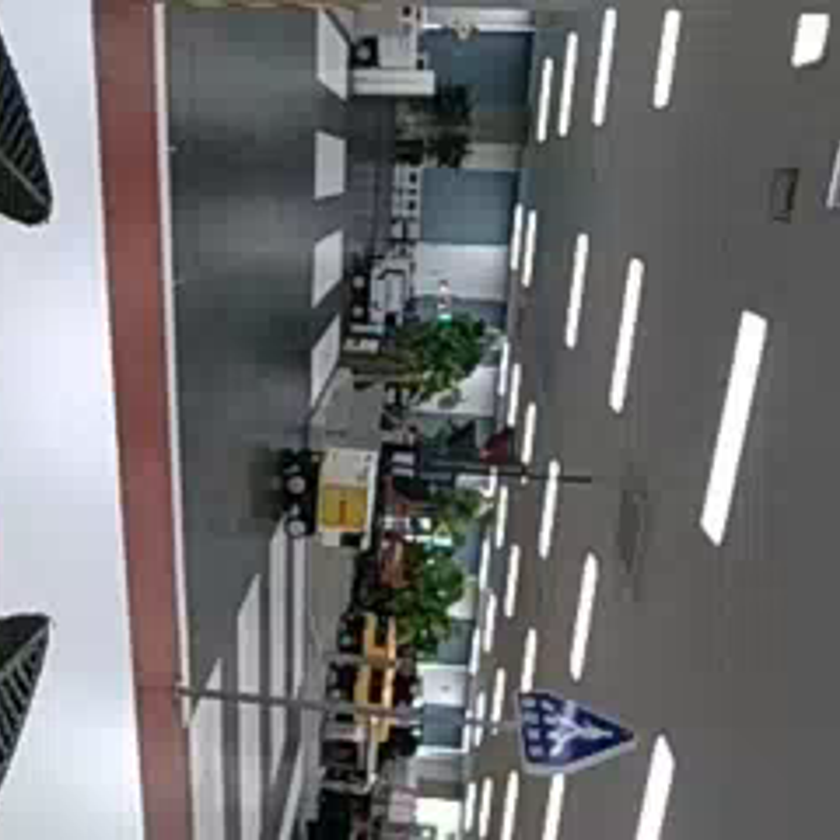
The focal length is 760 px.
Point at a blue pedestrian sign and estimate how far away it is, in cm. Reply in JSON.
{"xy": [572, 740], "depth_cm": 317.9}
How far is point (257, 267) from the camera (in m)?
4.566
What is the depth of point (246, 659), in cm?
487.9
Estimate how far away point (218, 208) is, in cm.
371.4
